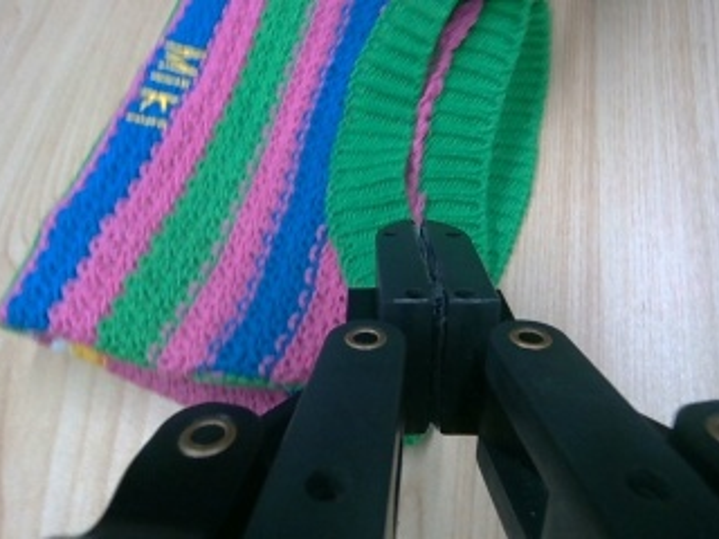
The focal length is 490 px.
what is distance between point (228, 232) and point (612, 167)
In mm, please. Number only.

117

Guess how far the wooden table at (693, 203) is from the lens. In mm, please. Number only.

134

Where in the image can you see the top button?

no top button in this image

Point (230, 227) is how far from the camera, in mm? Number only.

146

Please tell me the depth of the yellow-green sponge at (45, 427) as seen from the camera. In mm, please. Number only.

not found

